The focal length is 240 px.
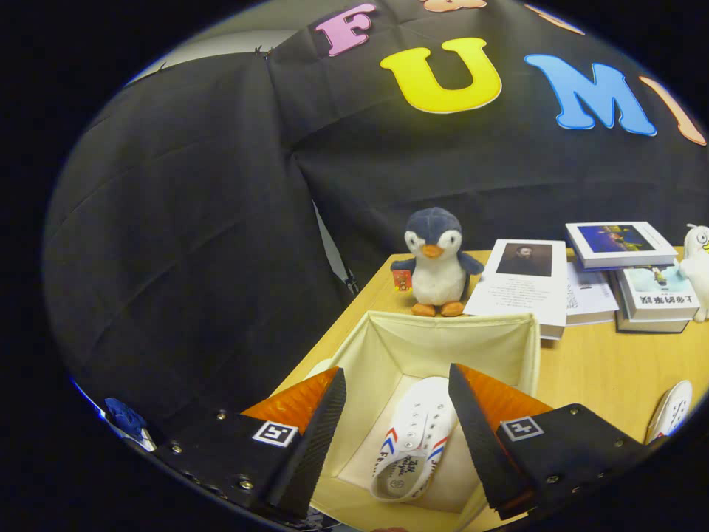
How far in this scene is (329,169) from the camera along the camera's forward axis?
842 millimetres

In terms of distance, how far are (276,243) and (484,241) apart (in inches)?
28.69

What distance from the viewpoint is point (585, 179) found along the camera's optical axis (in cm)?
37.8

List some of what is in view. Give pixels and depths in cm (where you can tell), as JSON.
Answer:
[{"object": "tabletop", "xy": [602, 369]}, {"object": "open storage box", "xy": [432, 347], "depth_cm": 26.3}]

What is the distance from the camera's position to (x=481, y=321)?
0.680ft

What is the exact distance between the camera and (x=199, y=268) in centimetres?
68.7

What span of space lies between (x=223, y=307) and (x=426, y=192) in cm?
80.7

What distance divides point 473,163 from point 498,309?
0.50m

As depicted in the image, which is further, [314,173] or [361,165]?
[314,173]

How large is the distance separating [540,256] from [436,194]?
408mm

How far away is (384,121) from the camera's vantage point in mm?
623

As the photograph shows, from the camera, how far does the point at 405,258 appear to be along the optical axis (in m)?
0.81

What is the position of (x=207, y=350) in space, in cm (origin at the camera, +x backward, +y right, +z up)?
(-69.9, -54.2, -32.8)

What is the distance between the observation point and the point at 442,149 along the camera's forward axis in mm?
590

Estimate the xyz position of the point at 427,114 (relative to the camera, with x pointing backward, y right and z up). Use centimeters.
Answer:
(-54.2, 18.5, 50.1)

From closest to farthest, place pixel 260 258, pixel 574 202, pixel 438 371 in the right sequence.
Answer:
pixel 438 371, pixel 574 202, pixel 260 258

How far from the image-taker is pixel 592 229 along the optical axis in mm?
315

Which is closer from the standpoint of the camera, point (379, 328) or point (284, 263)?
point (379, 328)
